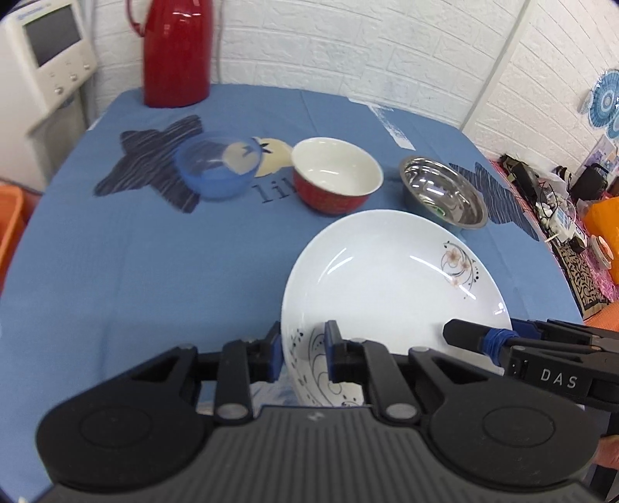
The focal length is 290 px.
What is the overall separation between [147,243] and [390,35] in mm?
621

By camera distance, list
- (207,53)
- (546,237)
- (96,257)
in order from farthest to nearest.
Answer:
1. (546,237)
2. (207,53)
3. (96,257)

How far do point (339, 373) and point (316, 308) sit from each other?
71 millimetres

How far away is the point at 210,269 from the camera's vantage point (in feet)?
0.856

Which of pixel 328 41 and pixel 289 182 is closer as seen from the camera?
pixel 289 182

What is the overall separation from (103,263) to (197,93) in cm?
37.0

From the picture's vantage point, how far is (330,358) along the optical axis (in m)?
0.105

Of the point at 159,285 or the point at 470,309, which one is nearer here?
the point at 470,309

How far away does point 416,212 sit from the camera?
363 mm

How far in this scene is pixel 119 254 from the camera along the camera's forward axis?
0.240m

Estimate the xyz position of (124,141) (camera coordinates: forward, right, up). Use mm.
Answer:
(340, -298, 177)

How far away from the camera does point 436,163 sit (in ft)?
1.334

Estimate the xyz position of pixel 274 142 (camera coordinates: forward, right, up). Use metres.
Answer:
(0.412, -0.070, 0.176)

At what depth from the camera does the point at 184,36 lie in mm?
336

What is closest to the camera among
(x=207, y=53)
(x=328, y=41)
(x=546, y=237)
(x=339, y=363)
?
(x=339, y=363)

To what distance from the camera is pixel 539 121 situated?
698 mm

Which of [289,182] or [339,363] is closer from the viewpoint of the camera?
[339,363]

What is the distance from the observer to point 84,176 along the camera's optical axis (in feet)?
0.929

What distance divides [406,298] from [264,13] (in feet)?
1.898

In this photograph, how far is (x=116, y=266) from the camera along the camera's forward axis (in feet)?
0.762

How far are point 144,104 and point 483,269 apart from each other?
1.927 ft

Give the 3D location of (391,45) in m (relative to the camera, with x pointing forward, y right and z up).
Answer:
(0.504, 0.160, 0.475)

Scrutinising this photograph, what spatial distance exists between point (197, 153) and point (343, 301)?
264mm
